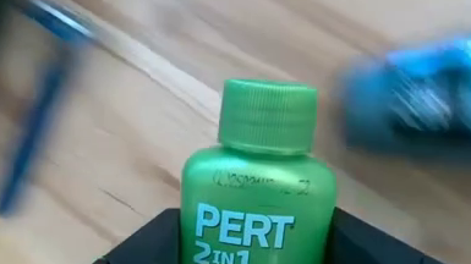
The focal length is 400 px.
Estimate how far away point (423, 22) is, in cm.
14.6
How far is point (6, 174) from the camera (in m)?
0.214
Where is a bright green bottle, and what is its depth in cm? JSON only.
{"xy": [248, 232], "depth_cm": 8.4}
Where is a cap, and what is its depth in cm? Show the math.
Pixel: (269, 116)
Opposite edges: (221, 113), (316, 121)
Size in the image = sqrt((316 - 221)**2 + (121 - 113)**2) = 95 px
Physical size ~ 2.1 cm
Distance from the camera = focal length * physical size / size in the image = 400 * 2.1 / 95 = 8.8 cm
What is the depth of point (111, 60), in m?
0.190
